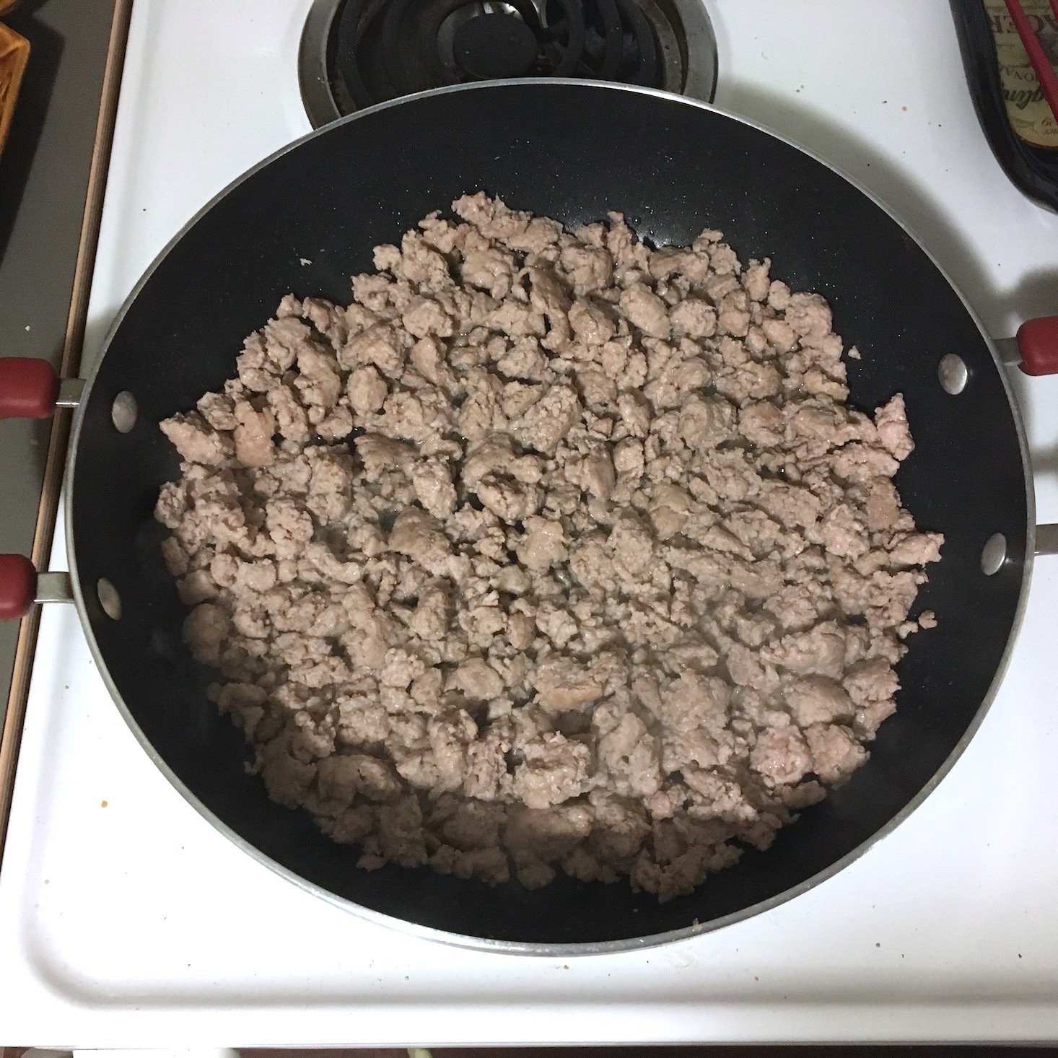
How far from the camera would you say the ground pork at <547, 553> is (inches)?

Close to 23.0 inches.

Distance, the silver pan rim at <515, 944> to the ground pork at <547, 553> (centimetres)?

Just about 16.9 centimetres.

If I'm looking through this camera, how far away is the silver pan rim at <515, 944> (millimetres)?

Roughly 481 millimetres.

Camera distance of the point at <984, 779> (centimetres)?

The camera is 56.0 centimetres from the point at <984, 779>.

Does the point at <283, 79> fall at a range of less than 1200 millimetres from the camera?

yes

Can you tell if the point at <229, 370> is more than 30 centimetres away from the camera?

yes

